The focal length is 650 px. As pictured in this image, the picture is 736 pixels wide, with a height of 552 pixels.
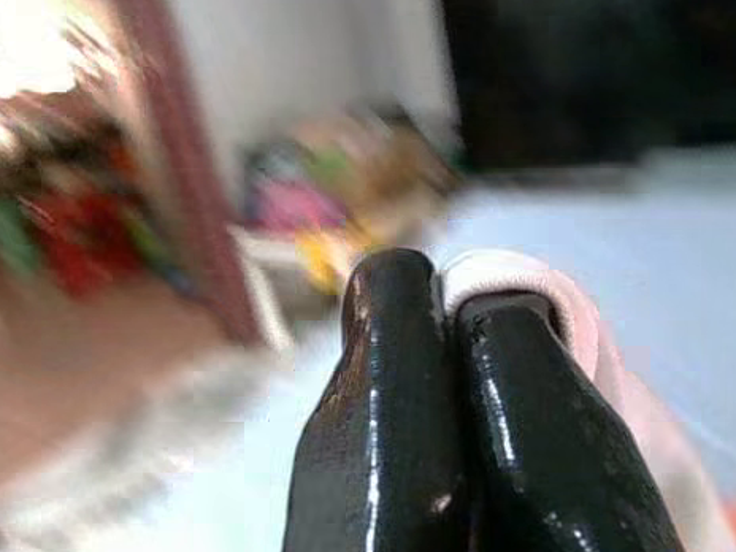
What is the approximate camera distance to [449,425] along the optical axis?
62 mm

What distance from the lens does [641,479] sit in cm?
6.0

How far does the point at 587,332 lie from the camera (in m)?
0.09

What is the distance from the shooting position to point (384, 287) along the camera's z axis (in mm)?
81

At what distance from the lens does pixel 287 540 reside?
60 mm

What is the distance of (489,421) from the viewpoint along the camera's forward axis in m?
0.06

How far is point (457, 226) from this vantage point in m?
0.80

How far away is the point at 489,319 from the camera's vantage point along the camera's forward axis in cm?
7.4

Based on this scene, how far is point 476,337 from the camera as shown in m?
0.07
